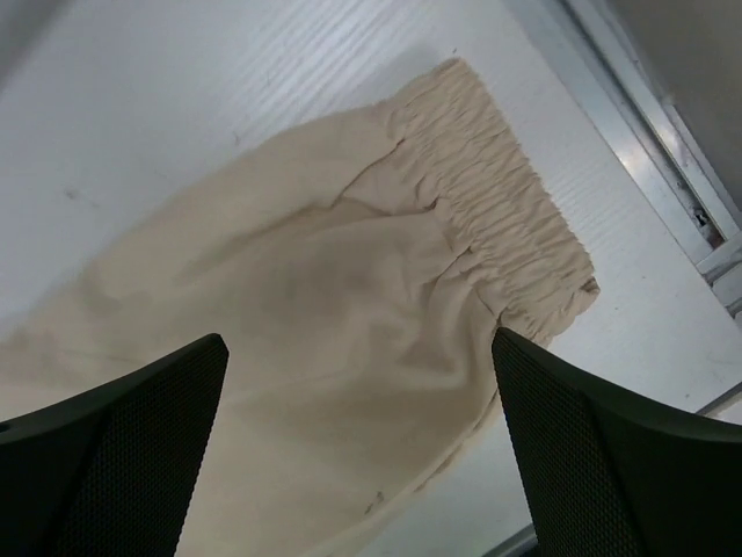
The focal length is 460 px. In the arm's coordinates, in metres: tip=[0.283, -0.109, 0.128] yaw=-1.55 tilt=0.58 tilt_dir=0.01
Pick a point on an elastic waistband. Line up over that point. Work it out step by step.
Elastic waistband: pixel (499, 222)
Where the gripper would land: (364, 261)
Error right in the image ≈ 0.073 m
Error up in the image ≈ 0.019 m
Image right, in the arm's axes = (cos(yaw), sin(yaw)) = (cos(-1.55), sin(-1.55)) = (0.021, -1.000)
Image up, in the arm's axes = (-sin(yaw), cos(yaw)) = (1.000, 0.021)
Move = error right · image right + error up · image up = 0.073 · (0.021, -1.000) + 0.019 · (1.000, 0.021) = (0.021, -0.073) m
Goal = tip + move = (0.283, -0.109) + (0.021, -0.073) = (0.304, -0.182) m
Distance to move = √(0.021² + (-0.073)²) = 0.076 m
Already lined up (within 0.02 m)? 0.076 ≥ 0.02, so no
